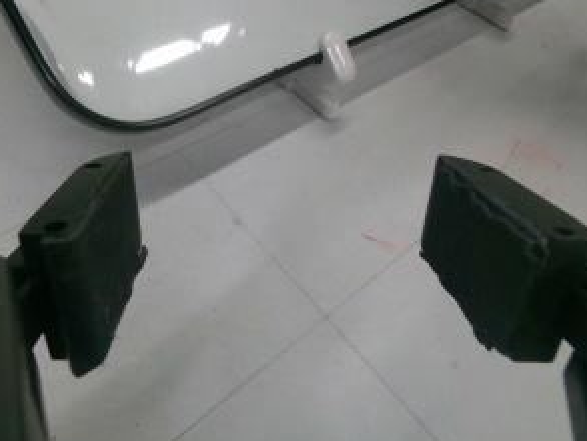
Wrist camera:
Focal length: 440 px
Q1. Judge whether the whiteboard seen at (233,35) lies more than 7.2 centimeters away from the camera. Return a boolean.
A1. true

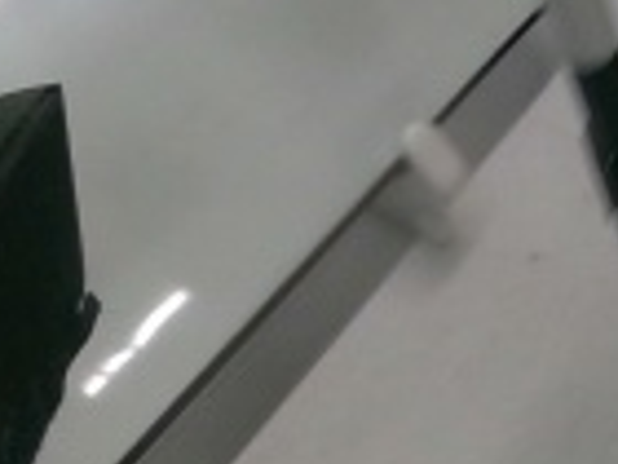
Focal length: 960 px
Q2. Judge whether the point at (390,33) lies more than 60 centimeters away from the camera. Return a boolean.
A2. false

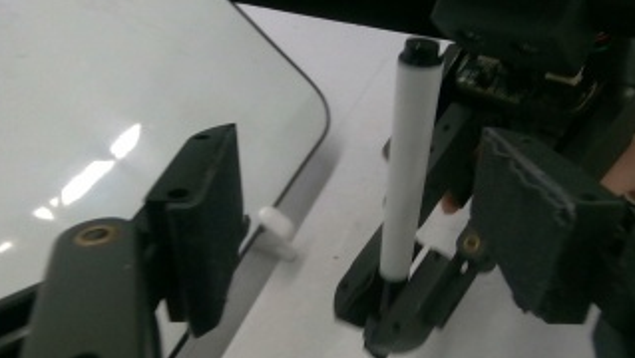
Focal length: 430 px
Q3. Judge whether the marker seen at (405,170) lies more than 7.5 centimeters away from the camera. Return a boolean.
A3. true

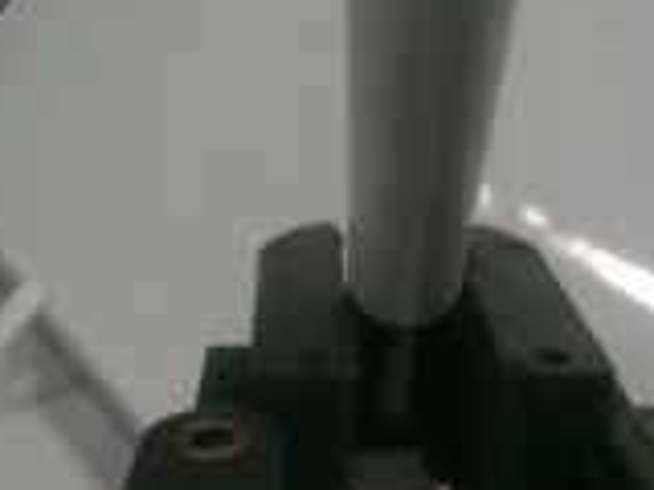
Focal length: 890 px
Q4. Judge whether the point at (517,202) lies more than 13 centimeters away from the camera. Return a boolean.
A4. true

